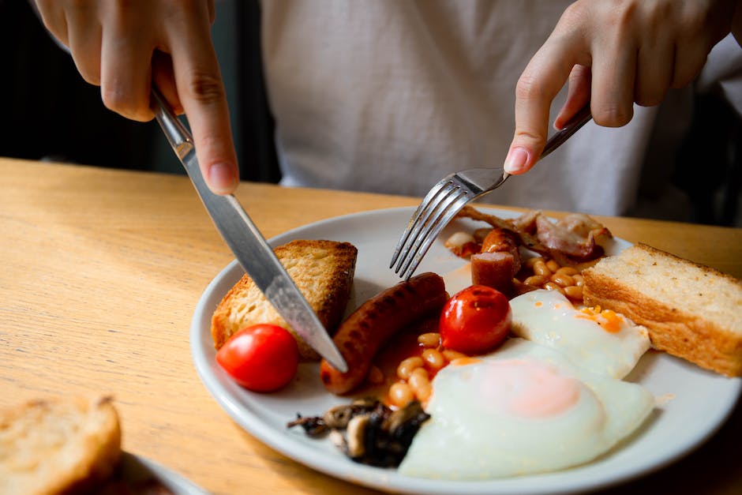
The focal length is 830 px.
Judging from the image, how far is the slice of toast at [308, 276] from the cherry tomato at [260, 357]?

7.7 cm

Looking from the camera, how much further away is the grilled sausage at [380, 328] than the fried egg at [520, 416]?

5.3 cm

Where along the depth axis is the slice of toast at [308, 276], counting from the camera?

42.6 cm

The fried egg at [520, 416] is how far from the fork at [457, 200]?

14.2 cm

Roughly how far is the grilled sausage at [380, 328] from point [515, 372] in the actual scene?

6.7 cm

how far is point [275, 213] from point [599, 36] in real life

24.5 cm

